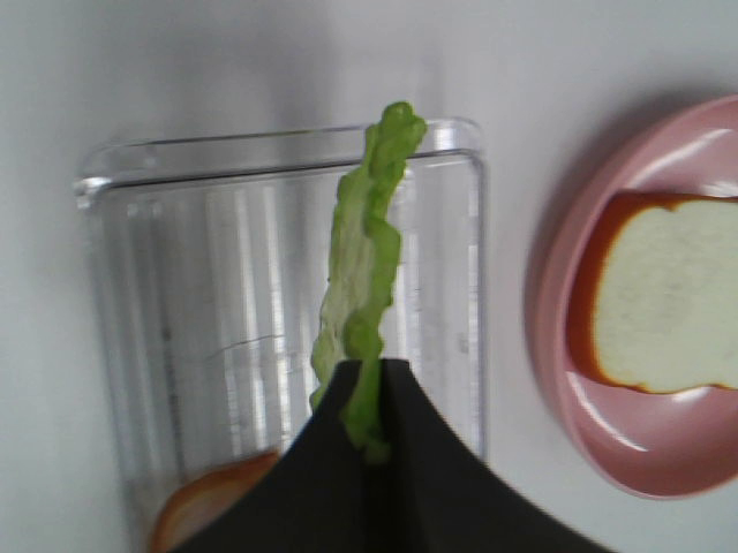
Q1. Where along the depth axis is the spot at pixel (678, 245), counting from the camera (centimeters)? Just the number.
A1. 27.3

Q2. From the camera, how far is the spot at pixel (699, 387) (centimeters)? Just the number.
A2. 32.6

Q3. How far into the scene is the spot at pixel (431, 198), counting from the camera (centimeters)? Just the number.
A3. 25.4

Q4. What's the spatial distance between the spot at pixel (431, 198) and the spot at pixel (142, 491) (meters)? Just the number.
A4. 0.173

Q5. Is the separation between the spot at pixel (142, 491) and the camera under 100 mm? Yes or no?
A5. No

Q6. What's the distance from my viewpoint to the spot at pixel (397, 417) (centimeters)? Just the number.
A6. 9.2

